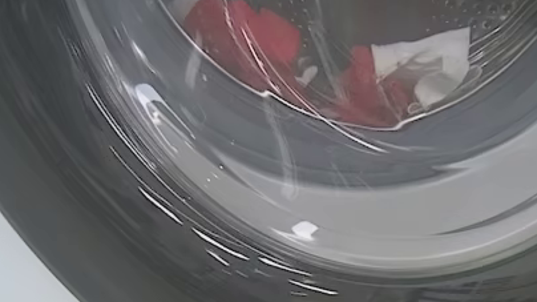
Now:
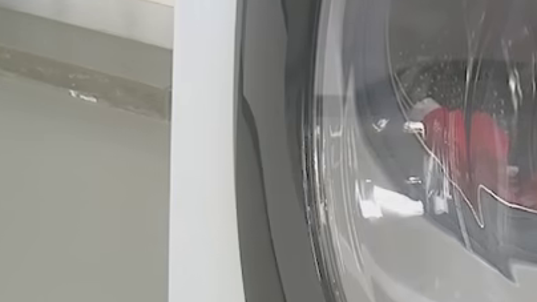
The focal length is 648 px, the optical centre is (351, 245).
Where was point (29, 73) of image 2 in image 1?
out of view
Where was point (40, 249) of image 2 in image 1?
out of view
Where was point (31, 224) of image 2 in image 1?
out of view
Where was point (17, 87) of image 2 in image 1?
out of view
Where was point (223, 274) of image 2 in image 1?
out of view
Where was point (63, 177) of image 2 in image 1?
out of view
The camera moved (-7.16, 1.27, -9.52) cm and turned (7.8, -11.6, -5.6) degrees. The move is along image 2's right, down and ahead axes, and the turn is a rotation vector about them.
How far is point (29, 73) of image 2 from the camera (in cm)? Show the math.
In image 1: out of view, so can't triangulate
Depth ≈ 128.4 cm
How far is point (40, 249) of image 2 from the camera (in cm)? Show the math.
In image 1: out of view, so can't triangulate
Depth ≈ 92.1 cm
